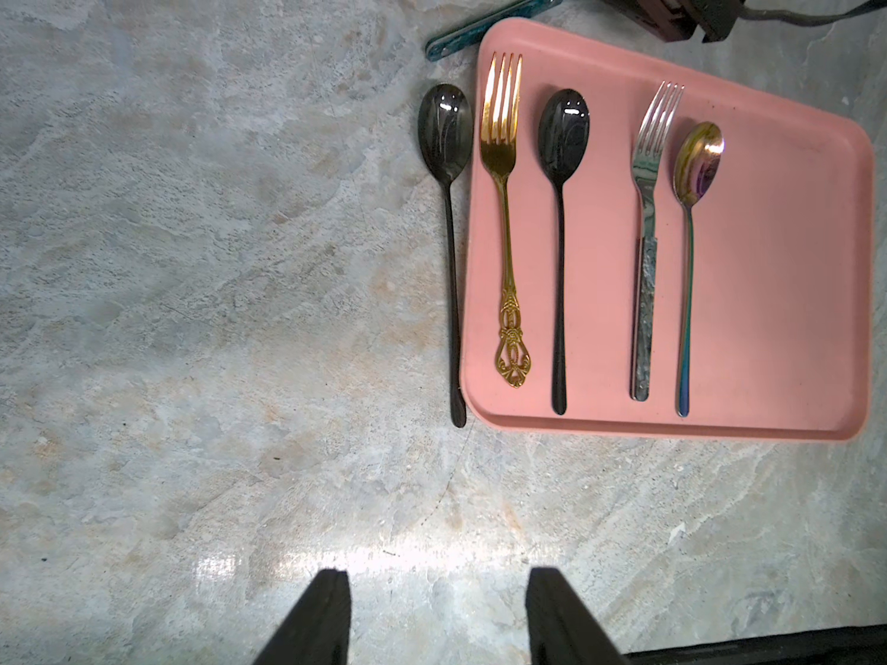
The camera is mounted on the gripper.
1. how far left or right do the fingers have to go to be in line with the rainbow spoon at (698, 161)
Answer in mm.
right: 202mm
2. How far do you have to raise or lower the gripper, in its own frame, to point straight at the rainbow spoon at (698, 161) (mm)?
up: 76mm
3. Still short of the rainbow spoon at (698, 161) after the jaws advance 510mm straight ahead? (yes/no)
no
